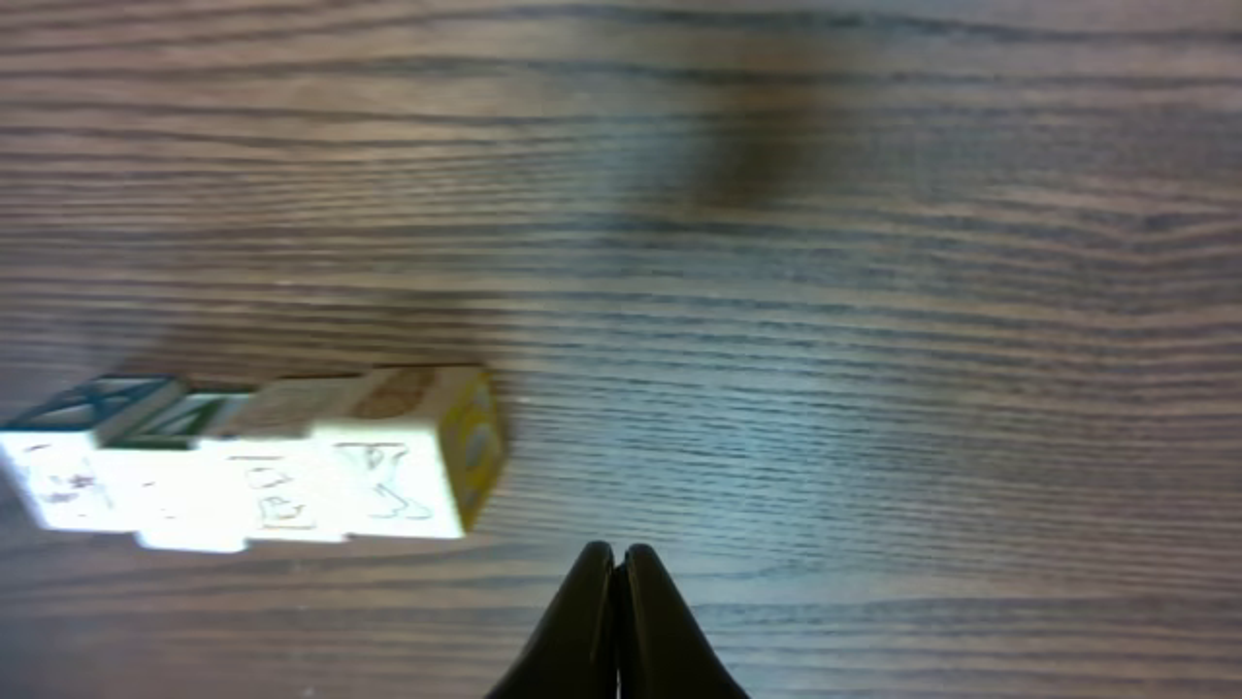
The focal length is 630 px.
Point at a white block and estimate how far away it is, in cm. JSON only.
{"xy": [53, 437], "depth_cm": 14.8}
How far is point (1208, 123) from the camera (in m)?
0.107
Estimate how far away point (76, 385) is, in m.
0.182
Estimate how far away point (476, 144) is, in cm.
13.1
